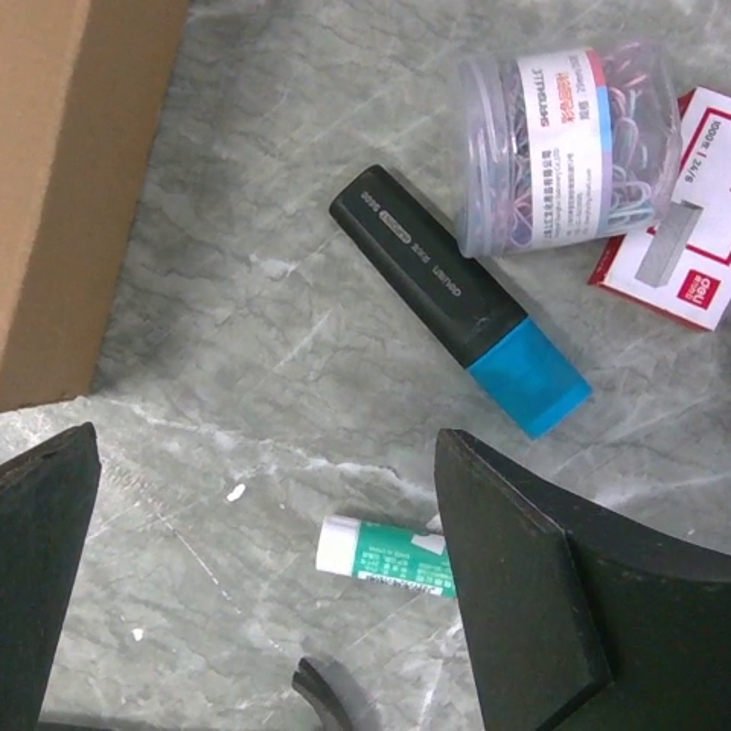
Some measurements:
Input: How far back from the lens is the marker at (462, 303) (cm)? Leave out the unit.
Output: 21.6
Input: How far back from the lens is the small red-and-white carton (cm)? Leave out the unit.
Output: 20.7
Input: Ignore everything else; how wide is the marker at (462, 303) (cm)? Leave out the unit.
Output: 2.6
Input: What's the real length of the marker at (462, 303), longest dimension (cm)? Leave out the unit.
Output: 10.4
